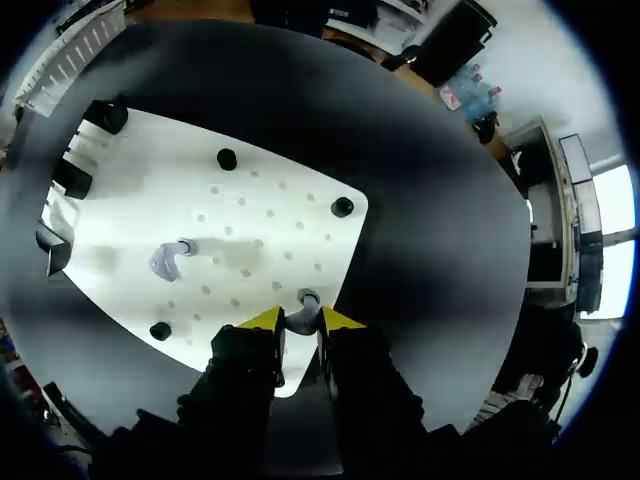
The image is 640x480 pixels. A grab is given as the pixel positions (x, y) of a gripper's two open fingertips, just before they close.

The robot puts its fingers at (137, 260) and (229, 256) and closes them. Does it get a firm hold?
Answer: Yes

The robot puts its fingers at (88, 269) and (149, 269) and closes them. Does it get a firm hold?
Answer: No

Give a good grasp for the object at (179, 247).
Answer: [[178, 296], [180, 220]]

